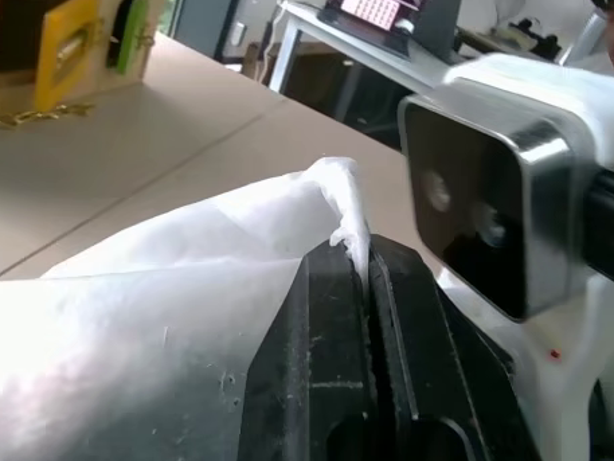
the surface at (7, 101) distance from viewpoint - 37.4 cm
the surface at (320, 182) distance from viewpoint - 10.1 cm
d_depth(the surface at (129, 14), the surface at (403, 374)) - 38.5 cm
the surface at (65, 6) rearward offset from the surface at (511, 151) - 26.8 cm
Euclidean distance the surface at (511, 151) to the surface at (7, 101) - 39.1 cm
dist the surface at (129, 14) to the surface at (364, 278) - 43.9 cm
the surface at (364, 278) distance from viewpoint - 8.7 cm
